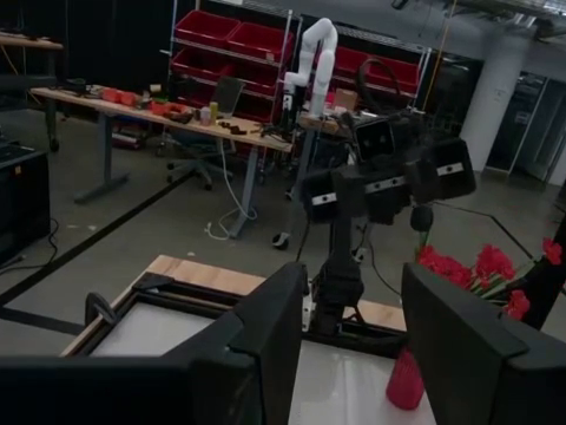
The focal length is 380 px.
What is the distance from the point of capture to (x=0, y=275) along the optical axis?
215.1 cm

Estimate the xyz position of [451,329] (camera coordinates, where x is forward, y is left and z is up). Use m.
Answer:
(0.072, -0.033, -0.023)

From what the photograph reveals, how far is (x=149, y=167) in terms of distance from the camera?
13.587 ft

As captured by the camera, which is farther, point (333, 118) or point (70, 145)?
point (70, 145)

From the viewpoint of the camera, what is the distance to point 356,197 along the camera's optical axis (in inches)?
16.53

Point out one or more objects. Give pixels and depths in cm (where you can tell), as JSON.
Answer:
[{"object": "pink vase", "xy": [406, 380], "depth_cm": 59.6}, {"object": "red flowers", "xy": [493, 261]}]

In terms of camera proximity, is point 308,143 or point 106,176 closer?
point 308,143

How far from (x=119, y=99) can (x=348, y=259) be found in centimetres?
281.7

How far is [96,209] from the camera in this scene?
3045mm

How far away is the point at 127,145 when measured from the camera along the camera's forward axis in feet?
15.537

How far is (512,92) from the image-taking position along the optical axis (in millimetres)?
5372

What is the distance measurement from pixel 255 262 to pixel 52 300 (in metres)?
1.188

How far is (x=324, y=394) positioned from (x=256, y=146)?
247.0 cm

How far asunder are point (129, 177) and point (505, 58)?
204.60 inches

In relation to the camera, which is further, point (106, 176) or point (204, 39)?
point (204, 39)

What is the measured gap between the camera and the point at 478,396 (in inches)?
2.47

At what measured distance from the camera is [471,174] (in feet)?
1.336

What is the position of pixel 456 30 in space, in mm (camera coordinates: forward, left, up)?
(5160, -2458, 2578)
